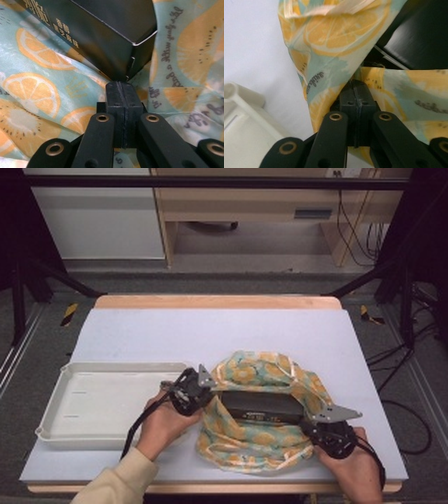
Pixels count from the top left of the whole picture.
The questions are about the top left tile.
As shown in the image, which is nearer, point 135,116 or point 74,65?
point 135,116

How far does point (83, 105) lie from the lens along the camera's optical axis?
0.113m

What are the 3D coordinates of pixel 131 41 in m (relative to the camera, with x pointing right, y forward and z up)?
(0.010, 0.084, 0.023)

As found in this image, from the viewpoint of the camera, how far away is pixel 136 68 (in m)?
0.114

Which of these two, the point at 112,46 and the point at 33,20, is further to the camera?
the point at 33,20

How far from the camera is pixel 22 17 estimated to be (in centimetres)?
15.0

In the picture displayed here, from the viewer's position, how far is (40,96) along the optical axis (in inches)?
4.41

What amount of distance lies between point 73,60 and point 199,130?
0.378 feet

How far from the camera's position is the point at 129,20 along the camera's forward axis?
0.294ft

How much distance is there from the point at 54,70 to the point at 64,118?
0.042 meters

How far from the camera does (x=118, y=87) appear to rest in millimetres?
97

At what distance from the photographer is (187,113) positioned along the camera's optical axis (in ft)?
0.412

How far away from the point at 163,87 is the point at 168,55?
25 mm

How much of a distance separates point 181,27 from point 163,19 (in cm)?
1.4

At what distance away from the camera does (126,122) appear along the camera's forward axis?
0.078m

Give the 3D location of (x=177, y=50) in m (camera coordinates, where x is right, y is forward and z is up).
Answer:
(0.043, 0.103, 0.022)

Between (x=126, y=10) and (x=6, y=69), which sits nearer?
(x=126, y=10)

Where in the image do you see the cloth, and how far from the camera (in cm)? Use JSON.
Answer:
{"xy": [72, 91], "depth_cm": 11.8}
